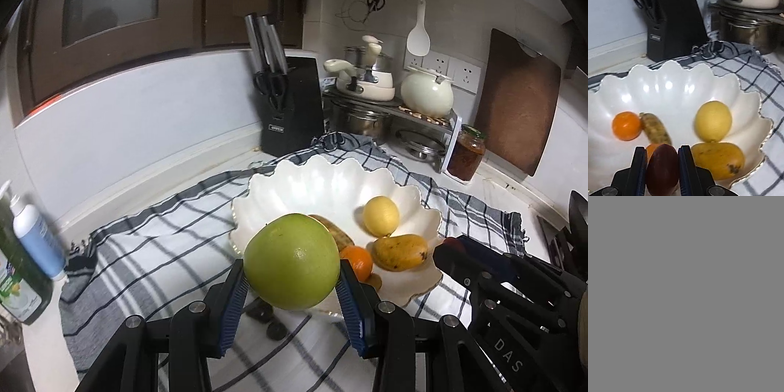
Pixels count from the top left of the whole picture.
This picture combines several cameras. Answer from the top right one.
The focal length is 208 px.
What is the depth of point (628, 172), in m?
0.093
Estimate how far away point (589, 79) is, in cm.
46.8
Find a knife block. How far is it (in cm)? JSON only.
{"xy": [675, 14], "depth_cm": 47.2}
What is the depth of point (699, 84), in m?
0.366
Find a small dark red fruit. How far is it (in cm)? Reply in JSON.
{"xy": [663, 171], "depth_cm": 10.8}
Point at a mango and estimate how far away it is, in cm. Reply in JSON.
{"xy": [717, 160], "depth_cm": 22.2}
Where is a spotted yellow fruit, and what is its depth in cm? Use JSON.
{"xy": [656, 128], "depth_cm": 29.4}
